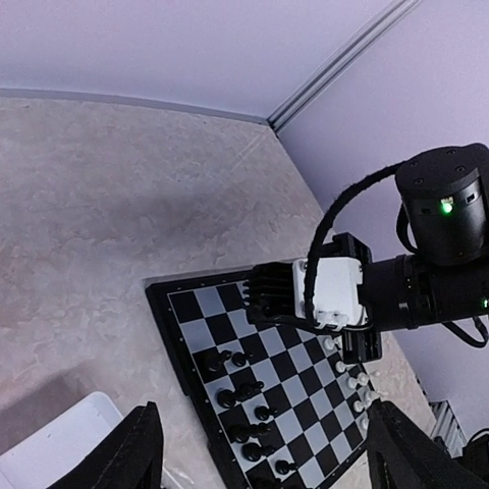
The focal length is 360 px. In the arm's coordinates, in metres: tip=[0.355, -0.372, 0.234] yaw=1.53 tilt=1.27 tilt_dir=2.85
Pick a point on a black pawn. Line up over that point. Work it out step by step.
Black pawn: at (263, 413)
Where the gripper would land: (82, 459)
Gap right in the picture ≈ 0.166 m
Gap up in the picture ≈ 0.073 m
Picture right, in the arm's axes = (cos(yaw), sin(yaw)) = (cos(1.53), sin(1.53)) = (0.041, 0.999)
Picture up, in the arm's axes = (-sin(yaw), cos(yaw)) = (-0.999, 0.041)
Move = gap right * picture right + gap up * picture up = 0.166 * (0.041, 0.999) + 0.073 * (-0.999, 0.041) = (-0.066, 0.169) m
Goal = tip + move = (0.355, -0.372) + (-0.066, 0.169) = (0.289, -0.203) m
Length of the move = sqrt((-0.066)^2 + 0.169^2) = 0.181 m
Already lined up (within 0.02 m)? 0.181 >= 0.02, so no
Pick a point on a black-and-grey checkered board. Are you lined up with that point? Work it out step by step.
Black-and-grey checkered board: at (317, 433)
Where the gripper would land: (82, 459)
Gap right in the picture ≈ 0.252 m
Gap up in the picture ≈ 0.060 m
Picture right, in the arm's axes = (cos(yaw), sin(yaw)) = (cos(1.53), sin(1.53)) = (0.041, 0.999)
Picture up, in the arm's axes = (-sin(yaw), cos(yaw)) = (-0.999, 0.041)
Move = gap right * picture right + gap up * picture up = 0.252 * (0.041, 0.999) + 0.060 * (-0.999, 0.041) = (-0.050, 0.254) m
Goal = tip + move = (0.355, -0.372) + (-0.050, 0.254) = (0.305, -0.118) m
Length of the move = sqrt((-0.050)^2 + 0.254^2) = 0.259 m
Lined up (within 0.02 m)? 0.259 >= 0.02, so no
